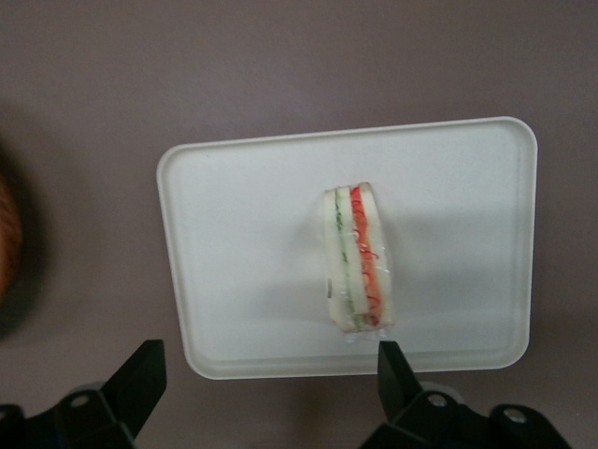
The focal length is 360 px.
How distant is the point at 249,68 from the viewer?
1.176 feet

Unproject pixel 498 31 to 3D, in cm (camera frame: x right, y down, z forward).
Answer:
(18.3, -18.4, 33.5)

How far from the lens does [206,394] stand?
43.6 cm

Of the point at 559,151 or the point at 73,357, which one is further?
the point at 73,357

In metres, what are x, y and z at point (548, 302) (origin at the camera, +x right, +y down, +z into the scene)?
(0.263, 0.078, 0.383)

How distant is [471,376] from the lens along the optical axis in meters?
0.405

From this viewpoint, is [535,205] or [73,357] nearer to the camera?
[535,205]

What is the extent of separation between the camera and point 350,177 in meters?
0.371

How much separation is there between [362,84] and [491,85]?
0.123 meters

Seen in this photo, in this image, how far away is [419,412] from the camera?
9.9cm

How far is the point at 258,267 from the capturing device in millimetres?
397

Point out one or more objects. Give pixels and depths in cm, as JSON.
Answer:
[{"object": "basket", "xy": [7, 234], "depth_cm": 36.0}, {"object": "sandwich", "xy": [355, 257], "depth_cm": 32.2}, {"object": "cream tray", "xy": [243, 234], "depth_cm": 39.1}]

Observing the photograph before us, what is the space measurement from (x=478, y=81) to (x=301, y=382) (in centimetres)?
37.0

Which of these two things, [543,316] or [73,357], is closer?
[543,316]

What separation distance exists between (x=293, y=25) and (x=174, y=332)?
1.163 feet

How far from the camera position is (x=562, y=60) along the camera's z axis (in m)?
0.336

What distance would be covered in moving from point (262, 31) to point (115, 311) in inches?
13.69

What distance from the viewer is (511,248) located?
373 mm
